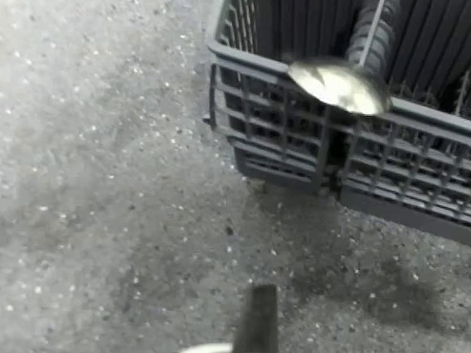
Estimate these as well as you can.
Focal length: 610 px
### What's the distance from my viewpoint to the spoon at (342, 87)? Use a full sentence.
The estimated depth of the spoon at (342, 87) from the camera is 20.0cm.

